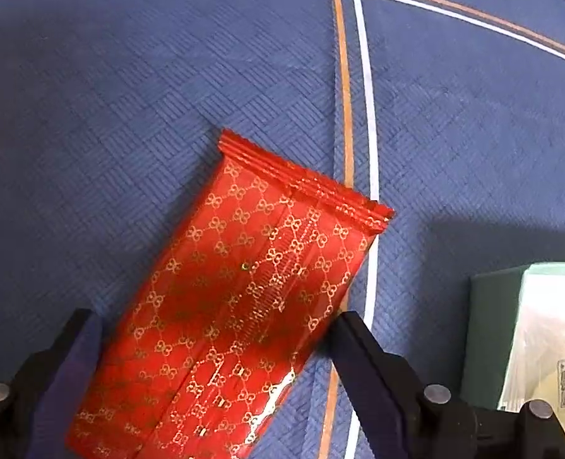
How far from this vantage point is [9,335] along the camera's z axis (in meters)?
0.105

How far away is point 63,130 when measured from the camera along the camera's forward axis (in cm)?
12.1

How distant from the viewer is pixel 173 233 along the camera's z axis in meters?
0.121

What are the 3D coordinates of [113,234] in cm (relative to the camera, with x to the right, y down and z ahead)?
(-5.5, 0.2, 11.7)

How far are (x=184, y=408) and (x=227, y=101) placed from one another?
0.103 m

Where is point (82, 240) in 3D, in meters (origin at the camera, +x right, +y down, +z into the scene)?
(-0.065, 0.004, 0.115)

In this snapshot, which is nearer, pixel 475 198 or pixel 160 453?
pixel 160 453

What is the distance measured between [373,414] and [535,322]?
9.8 centimetres

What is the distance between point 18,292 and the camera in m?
0.108

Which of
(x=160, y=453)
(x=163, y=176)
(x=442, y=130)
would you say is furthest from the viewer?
(x=442, y=130)

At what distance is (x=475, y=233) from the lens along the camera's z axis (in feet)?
0.453

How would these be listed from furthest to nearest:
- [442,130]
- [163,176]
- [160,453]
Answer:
1. [442,130]
2. [163,176]
3. [160,453]

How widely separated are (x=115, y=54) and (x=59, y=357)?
114mm

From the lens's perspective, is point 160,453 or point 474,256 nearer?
point 160,453

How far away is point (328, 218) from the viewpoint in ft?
0.389

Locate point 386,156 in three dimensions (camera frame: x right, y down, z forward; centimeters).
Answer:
(3.9, -2.6, 13.7)

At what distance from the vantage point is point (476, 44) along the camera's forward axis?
15.9cm

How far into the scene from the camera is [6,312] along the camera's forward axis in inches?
4.17

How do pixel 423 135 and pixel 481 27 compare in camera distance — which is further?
pixel 481 27

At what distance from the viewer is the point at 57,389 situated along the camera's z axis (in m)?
0.070

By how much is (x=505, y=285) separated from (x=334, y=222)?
0.203 ft

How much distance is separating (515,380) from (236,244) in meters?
0.121
